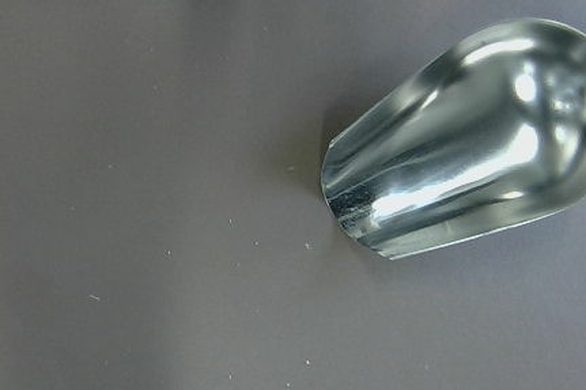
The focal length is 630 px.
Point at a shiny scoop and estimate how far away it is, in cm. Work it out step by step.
Location: (505, 131)
Endpoints: (469, 37), (530, 220)
Span in pixels = sqrt((530 - 469)^2 + (220 - 37)^2) = 193 px
Actual span: about 9.8 cm
Depth = focal length * actual span / span in pixels = 630 * 9.8 / 193 = 32.0 cm
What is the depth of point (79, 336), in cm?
34.1
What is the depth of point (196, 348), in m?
0.34
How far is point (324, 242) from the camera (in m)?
0.34
